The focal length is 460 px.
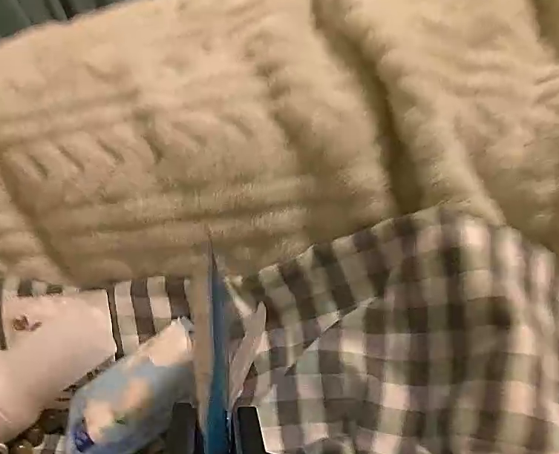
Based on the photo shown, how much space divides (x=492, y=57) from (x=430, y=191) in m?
0.077

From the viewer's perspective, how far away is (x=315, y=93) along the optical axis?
0.195 m

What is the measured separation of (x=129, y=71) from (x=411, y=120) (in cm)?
13.7

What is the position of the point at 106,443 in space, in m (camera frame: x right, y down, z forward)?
(-0.068, 0.086, 0.157)

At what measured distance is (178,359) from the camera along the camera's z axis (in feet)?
0.586

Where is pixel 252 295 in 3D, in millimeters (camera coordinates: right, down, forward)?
(-12, 30, 200)

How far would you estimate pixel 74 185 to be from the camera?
20.7 cm

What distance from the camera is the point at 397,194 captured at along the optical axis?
0.185 m

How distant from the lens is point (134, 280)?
0.212 metres

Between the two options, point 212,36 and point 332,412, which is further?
point 212,36

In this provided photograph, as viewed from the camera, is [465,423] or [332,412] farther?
[332,412]

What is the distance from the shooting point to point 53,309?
0.677ft

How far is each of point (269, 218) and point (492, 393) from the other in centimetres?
11.4

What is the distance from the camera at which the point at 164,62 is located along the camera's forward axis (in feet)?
0.709

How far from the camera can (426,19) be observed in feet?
0.639

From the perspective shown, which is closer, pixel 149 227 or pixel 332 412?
pixel 332 412

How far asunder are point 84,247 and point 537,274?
0.208 m

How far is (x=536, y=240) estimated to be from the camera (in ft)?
0.566

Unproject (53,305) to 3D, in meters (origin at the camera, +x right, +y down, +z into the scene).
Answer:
(-0.114, 0.038, 0.208)

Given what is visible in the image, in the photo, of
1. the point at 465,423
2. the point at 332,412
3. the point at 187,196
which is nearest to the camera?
the point at 465,423

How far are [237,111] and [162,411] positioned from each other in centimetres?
13.2

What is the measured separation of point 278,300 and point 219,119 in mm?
84

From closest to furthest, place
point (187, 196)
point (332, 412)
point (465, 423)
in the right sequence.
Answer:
1. point (465, 423)
2. point (332, 412)
3. point (187, 196)
